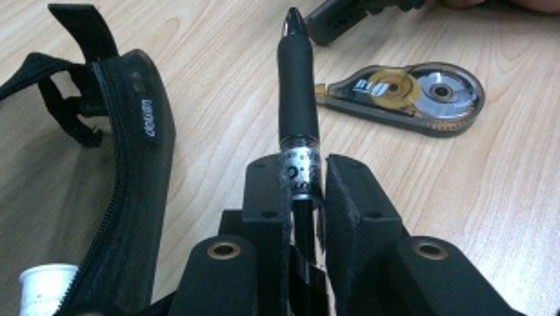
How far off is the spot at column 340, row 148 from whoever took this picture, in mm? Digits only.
229
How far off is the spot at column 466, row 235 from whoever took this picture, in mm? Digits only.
198
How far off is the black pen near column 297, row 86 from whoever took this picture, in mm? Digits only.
120
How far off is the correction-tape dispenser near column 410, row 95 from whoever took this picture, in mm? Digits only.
233
